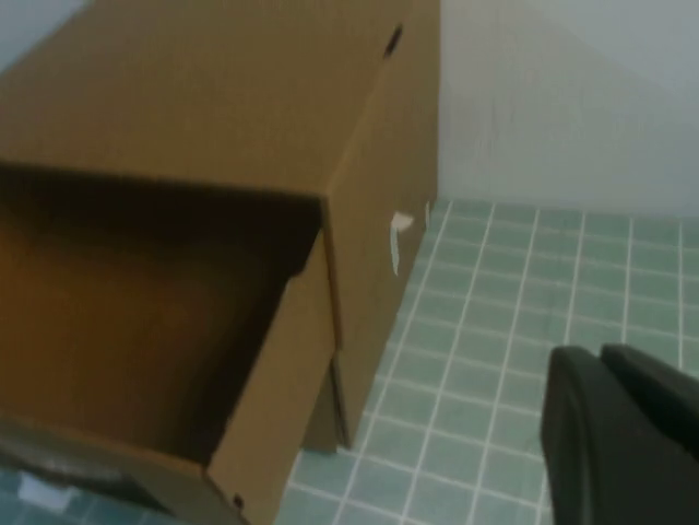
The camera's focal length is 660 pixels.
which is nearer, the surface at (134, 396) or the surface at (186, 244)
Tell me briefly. The nearer one is the surface at (134, 396).
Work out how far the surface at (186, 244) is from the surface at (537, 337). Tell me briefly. My estimate is 0.336 m.
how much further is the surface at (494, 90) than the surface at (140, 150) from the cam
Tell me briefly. Around 0.256 m deeper.
